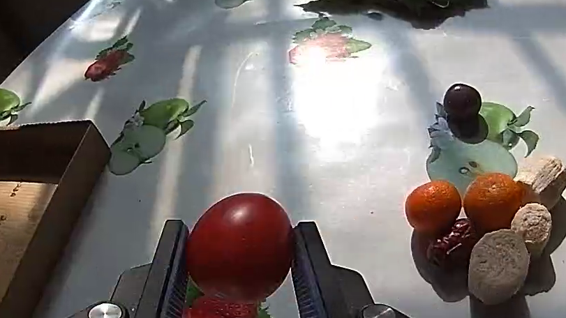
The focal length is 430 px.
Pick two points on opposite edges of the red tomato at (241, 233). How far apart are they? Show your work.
Actual span ≈ 2.8 cm
Endpoints: (235, 300), (245, 193)
Apparent span = √((245 - 235)² + (300 - 193)²) = 107 px
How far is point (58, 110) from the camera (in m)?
0.454
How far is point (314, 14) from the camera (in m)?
0.420
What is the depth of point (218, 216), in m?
0.107
